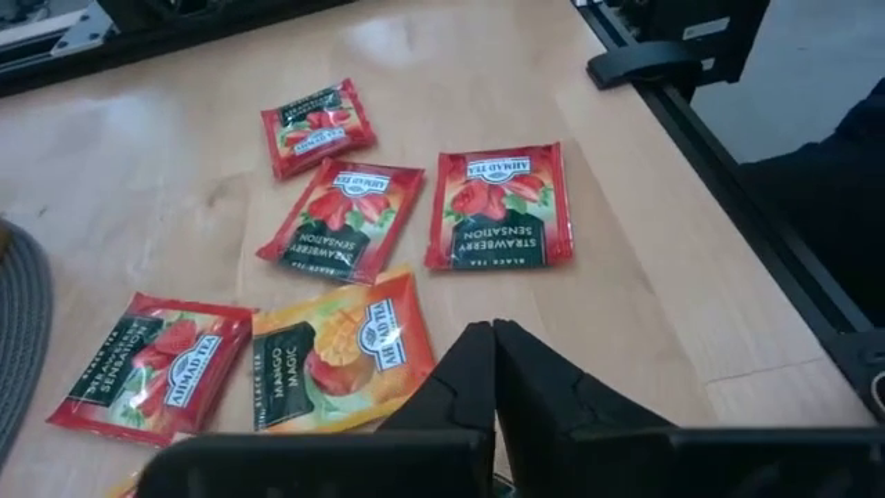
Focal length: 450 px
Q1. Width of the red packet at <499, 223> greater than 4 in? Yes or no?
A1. No.

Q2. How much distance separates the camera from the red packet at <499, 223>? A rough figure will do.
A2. ~21 cm.

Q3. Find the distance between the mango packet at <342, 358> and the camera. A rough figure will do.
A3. ~18 cm.

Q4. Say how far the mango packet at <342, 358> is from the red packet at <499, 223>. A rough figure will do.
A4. ~9 cm.

